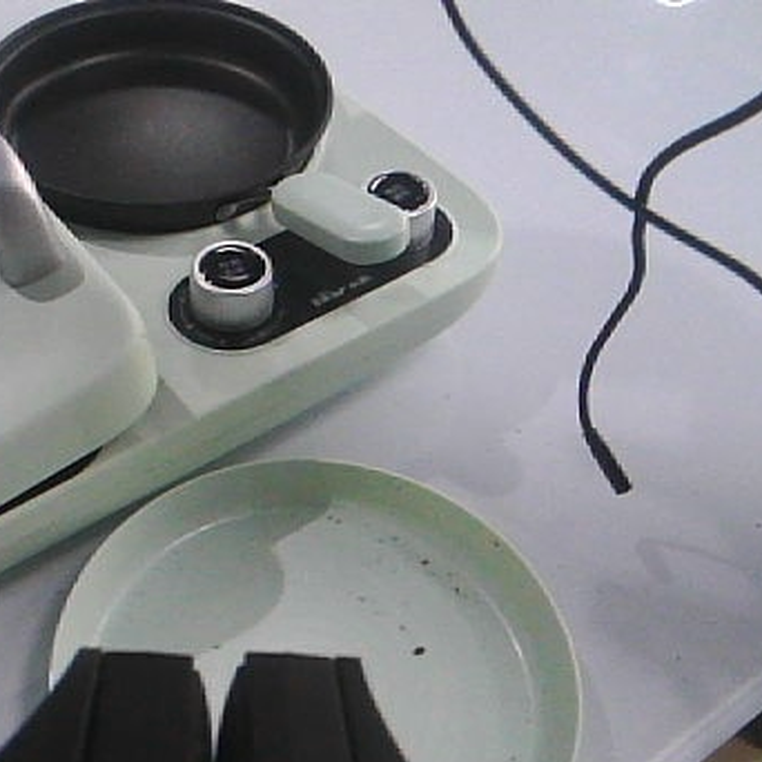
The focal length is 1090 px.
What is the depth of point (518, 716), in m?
0.389
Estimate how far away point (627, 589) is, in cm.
42.8
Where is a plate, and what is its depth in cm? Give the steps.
Position in the image: (330, 558)
Edges: (119, 527), (576, 734)
Size in pixels = √((576 − 119)² + (734 − 527)²) = 502 px
Actual size ≈ 17.9 cm
Distance from the camera = focal length × actual size ÷ size in pixels = 1090 × 17.9 ÷ 502 = 38.9 cm
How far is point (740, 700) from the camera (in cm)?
40.0
